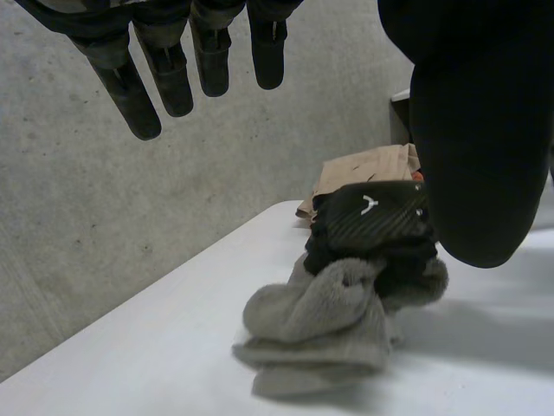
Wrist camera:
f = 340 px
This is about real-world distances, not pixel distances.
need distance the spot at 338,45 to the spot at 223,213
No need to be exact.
87 centimeters

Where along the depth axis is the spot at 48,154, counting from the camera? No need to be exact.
60 centimeters

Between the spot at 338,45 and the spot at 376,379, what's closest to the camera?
the spot at 376,379

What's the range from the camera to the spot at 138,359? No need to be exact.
48 centimeters

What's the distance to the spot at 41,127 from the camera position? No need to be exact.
59 centimeters

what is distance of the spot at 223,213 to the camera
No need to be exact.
90 centimeters

